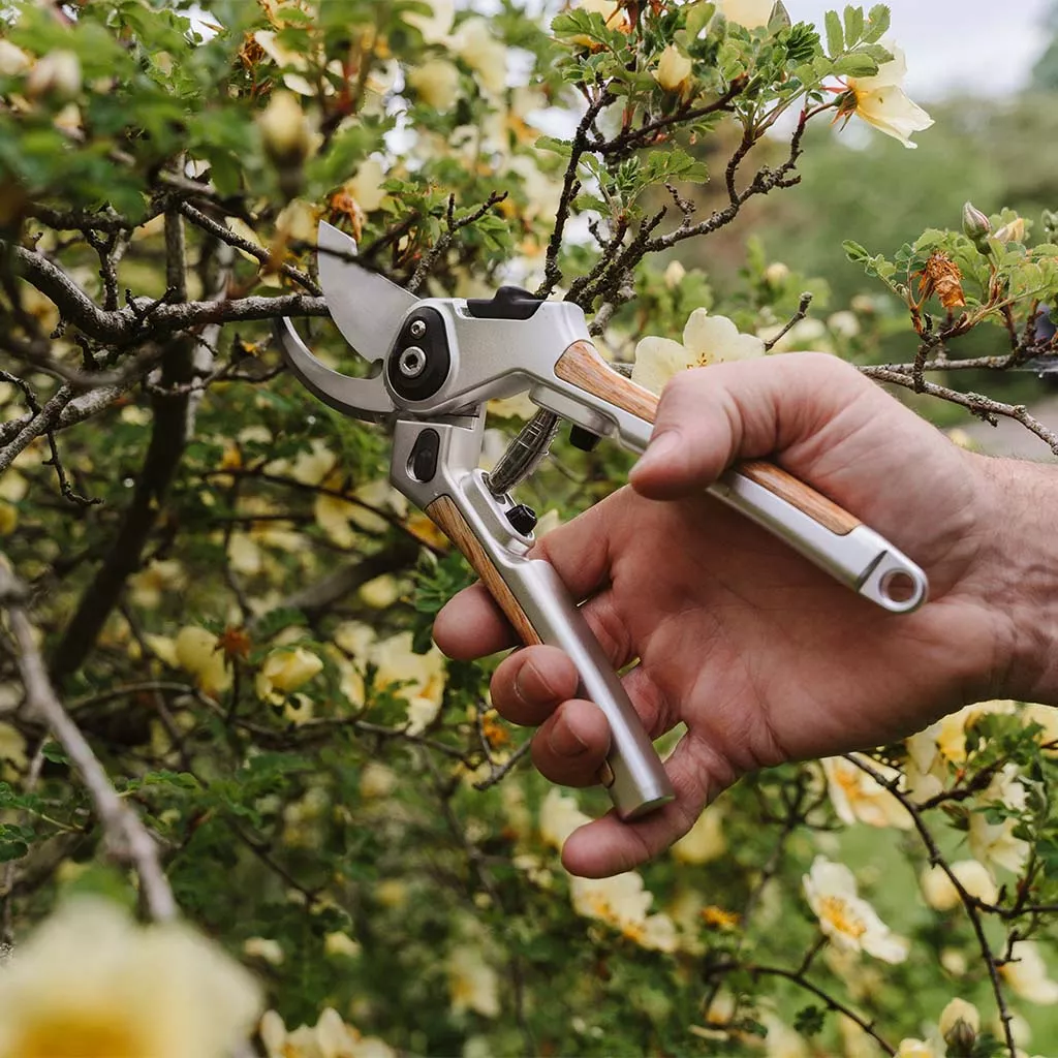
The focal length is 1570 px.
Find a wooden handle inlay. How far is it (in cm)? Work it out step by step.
Pixel: (646, 407)
Endpoints: (561, 356), (852, 528)
Apparent span = √((852 - 561)² + (528 - 356)²) = 338 px
Real span ≈ 9.5 cm
Depth = focal length × real span / apparent span = 1570 × 9.5 / 338 = 44.1 cm
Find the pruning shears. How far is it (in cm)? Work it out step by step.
Pixel: (481, 509)
Endpoints: (322, 287), (910, 610)
Apparent span = √((910 - 322)² + (610 - 287)²) = 671 px
Real span ≈ 19.9 cm
Depth = focal length × real span / apparent span = 1570 × 19.9 / 671 = 46.6 cm
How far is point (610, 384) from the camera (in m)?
0.445
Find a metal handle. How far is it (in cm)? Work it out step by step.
Pixel: (766, 494)
Endpoints: (560, 358), (925, 599)
Apparent span = √((925 - 560)² + (599 - 358)²) = 437 px
Real span ≈ 11.7 cm
Depth = focal length × real span / apparent span = 1570 × 11.7 / 437 = 42.0 cm
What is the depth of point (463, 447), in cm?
48.0
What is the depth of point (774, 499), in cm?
42.6
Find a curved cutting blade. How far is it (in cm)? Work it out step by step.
Pixel: (359, 297)
Endpoints: (319, 222), (389, 350)
Apparent span = √((389 - 319)² + (350 - 222)²) = 146 px
Real span ≈ 4.4 cm
Depth = focal length × real span / apparent span = 1570 × 4.4 / 146 = 47.3 cm
